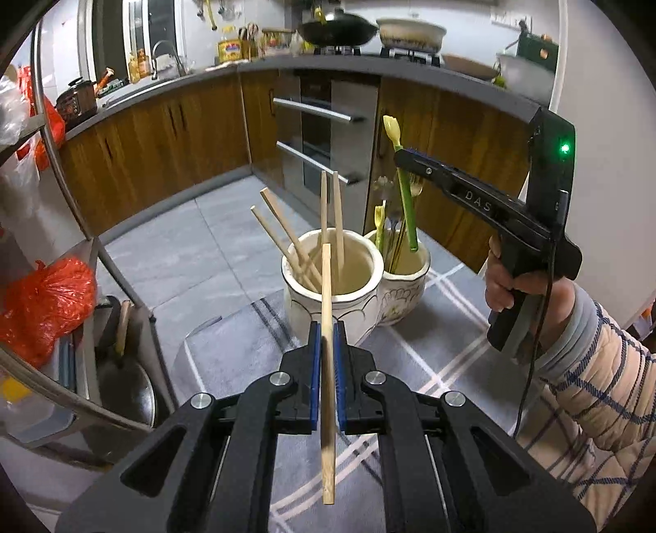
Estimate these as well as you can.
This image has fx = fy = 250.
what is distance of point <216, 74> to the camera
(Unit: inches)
about 38.6 in
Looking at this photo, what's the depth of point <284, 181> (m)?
about 1.249 m
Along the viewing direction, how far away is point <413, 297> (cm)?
about 26.5 cm
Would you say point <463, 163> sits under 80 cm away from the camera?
yep
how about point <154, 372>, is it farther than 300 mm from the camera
yep
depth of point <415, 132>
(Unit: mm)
about 513 mm
